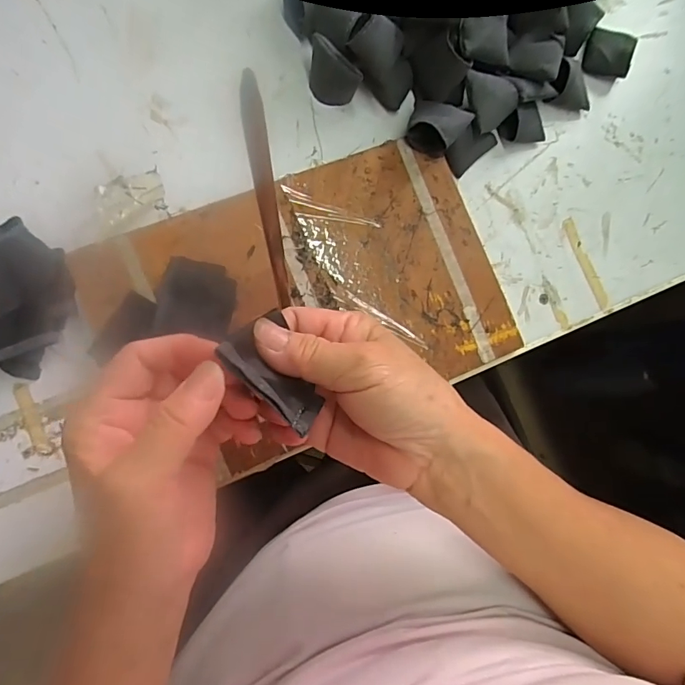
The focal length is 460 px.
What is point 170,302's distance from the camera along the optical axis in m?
0.303

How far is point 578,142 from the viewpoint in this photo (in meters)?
0.369

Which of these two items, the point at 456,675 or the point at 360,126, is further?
the point at 360,126

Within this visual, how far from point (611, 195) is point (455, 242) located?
144 millimetres

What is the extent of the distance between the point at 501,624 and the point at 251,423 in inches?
6.97

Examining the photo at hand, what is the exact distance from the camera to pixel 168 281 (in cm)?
30.4

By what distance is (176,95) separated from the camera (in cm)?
33.5

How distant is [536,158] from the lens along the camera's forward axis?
1.189ft

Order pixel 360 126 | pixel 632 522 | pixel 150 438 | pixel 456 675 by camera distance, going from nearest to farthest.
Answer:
pixel 150 438, pixel 456 675, pixel 632 522, pixel 360 126

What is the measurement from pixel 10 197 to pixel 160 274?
11.7 centimetres

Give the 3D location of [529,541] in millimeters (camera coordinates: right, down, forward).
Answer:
(91, 97, 224)

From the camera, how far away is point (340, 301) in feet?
1.049

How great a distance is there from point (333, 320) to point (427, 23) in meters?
0.242

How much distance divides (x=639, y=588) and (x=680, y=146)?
1.147 ft

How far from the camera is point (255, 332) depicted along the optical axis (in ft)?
0.686

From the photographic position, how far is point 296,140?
0.340 metres

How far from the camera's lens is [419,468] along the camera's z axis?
0.706 ft

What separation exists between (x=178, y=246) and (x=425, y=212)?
176 mm

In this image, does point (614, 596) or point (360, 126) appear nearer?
point (614, 596)

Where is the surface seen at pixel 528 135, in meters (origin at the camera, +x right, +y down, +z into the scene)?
(0.141, -0.158, 0.349)

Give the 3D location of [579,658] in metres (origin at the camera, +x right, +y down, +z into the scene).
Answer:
(0.120, 0.160, 0.231)

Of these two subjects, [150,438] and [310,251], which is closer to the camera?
[150,438]

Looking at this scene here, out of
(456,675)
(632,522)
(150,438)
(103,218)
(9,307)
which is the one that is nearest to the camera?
(150,438)
